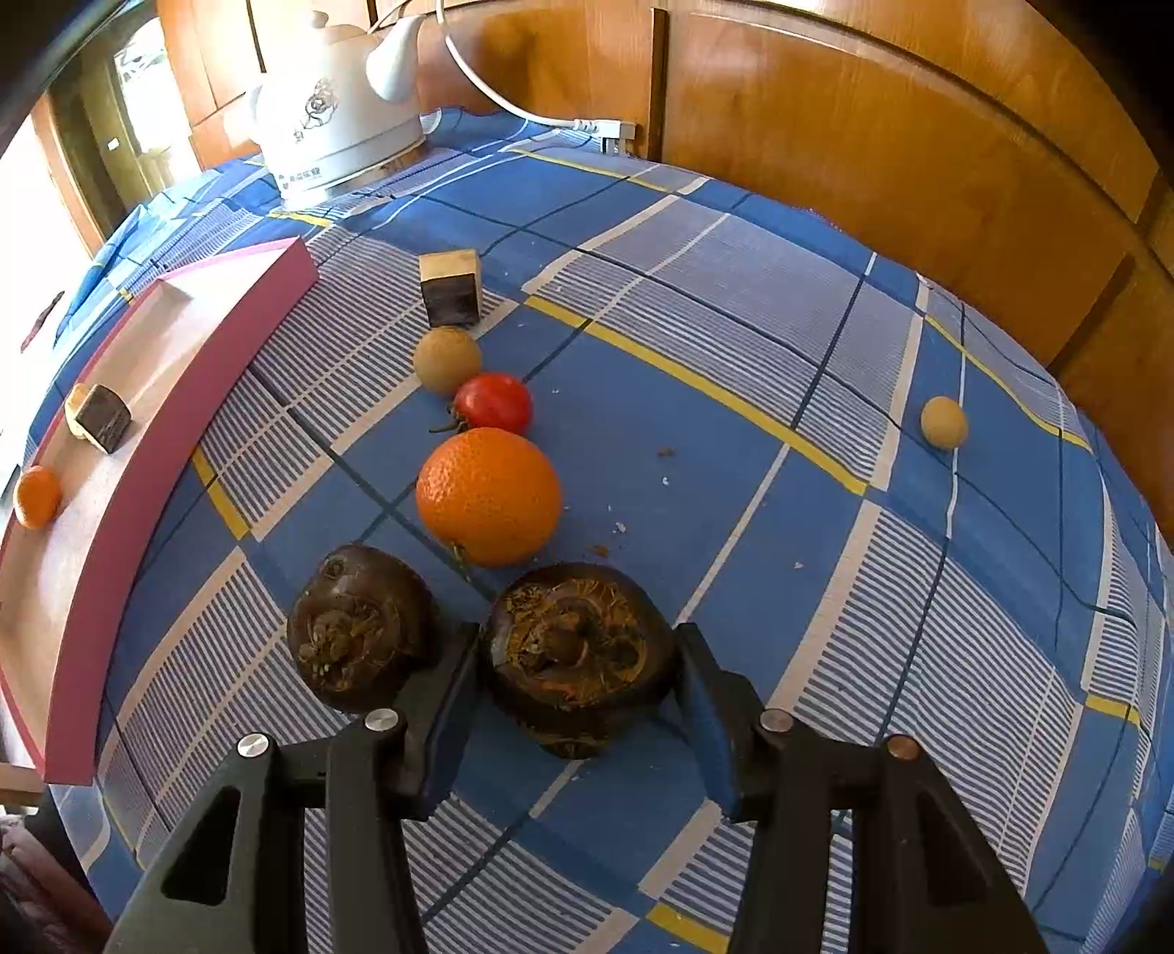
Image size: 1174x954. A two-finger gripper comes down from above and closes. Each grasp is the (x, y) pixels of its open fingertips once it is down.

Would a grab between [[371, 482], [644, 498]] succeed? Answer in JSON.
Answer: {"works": true}

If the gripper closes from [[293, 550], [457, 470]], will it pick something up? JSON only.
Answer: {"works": false, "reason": "finger_hits_object"}

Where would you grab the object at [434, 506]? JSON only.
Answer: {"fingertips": [[399, 553], [590, 480]]}

